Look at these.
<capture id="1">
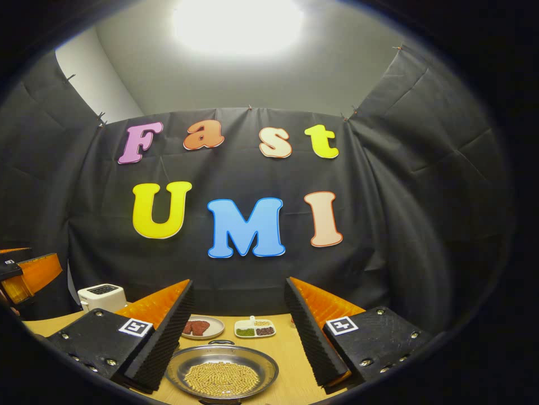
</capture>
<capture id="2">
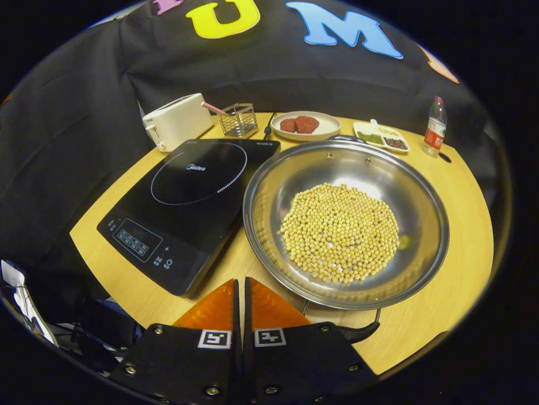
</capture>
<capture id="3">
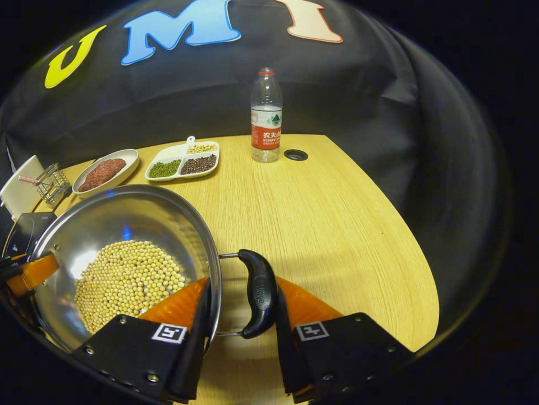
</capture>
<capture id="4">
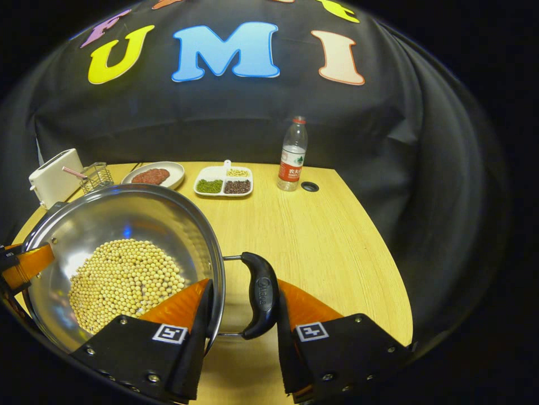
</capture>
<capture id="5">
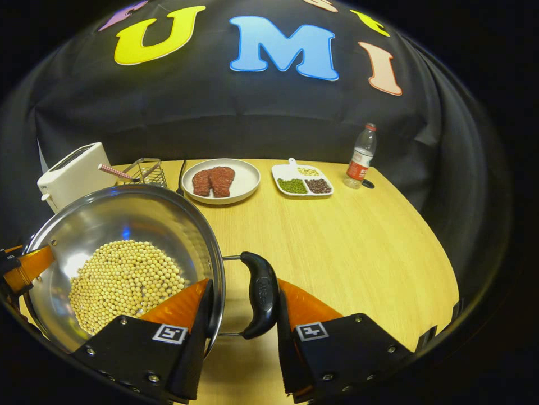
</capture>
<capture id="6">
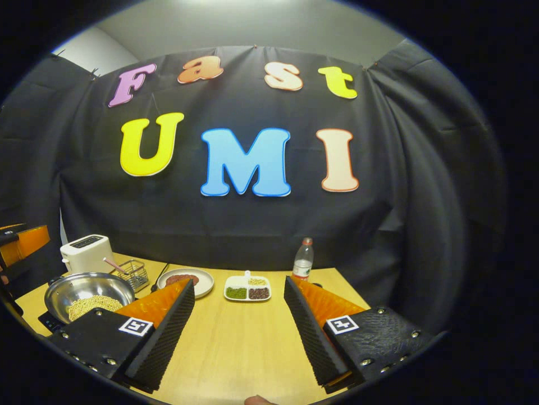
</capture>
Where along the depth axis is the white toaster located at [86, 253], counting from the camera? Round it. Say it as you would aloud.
Fourteen inches
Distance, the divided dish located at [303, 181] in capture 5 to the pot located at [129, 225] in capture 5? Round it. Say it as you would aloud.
Seventeen inches
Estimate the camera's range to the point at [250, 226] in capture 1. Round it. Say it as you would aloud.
Thirty-two inches
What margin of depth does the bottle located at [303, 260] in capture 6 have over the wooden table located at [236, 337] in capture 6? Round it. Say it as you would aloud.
Nine inches
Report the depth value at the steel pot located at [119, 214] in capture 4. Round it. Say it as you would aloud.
Seven inches
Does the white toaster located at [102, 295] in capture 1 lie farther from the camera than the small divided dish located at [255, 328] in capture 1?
No
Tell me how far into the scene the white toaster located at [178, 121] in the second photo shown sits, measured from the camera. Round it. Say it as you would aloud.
Seventeen inches
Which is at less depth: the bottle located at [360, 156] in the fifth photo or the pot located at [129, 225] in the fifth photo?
The pot
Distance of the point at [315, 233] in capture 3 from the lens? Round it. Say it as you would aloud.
Nine inches
